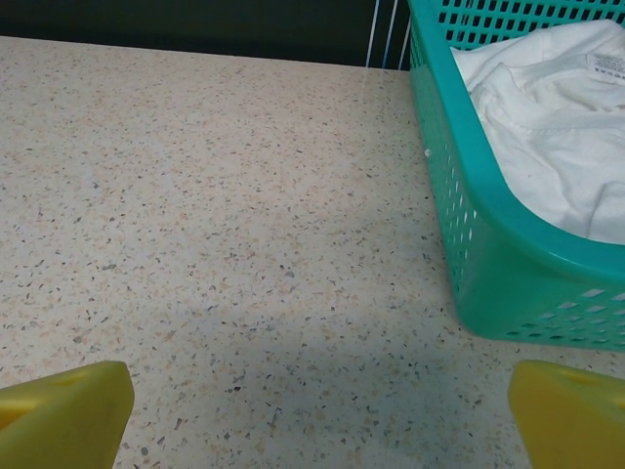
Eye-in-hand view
Q: Please report the distance between the lens and the spot at pixel (435, 449). Give it in m. Answer in a sentence.
A: That's 0.162 m.
Q: Checking: how far is the spot at pixel (252, 371) from my camera right now? Give it in m. Answer in a sentence.
A: The camera is 0.179 m from the spot at pixel (252, 371).
Q: Tell me which of the white t-shirt seen at (557, 127) and the spot at pixel (594, 447) sits nearer to the lens. Tell me briefly.
A: The spot at pixel (594, 447), by the look of it.
Q: How far is the teal basket seen at (479, 254) from where the picture was taken? Give it in m. Answer in a sentence.
A: That's 0.159 m.
Q: what is distance of the spot at pixel (58, 224) to the camera
Give it in m. Tell me briefly.
A: Roughly 0.231 m.
Q: is the camera less than 0.18 m away from the spot at pixel (229, 144)
Write 1 for yes and 0 for no.
A: 0
Q: Identify whichever of the spot at pixel (570, 109) and the spot at pixel (373, 91) lies farther from the camera. Answer in a sentence.
A: It's the spot at pixel (373, 91).
